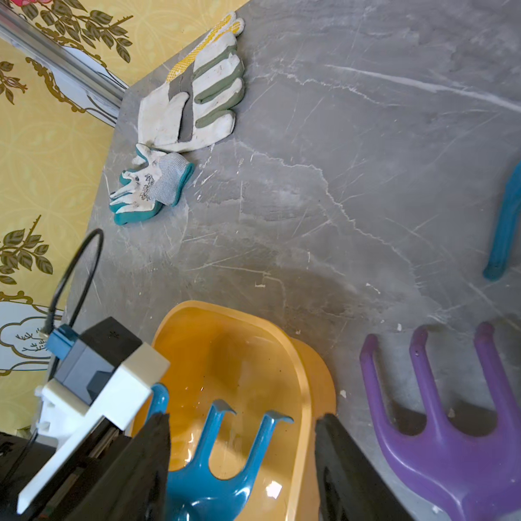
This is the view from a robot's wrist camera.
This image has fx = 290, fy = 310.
(1) How far does the purple fork at (472, 474) sit to either side of the jaws?
Solution: right: 120 mm
(2) How far should the end effector advance along its axis to be level with the purple fork at (472, 474)?
Solution: 26 mm
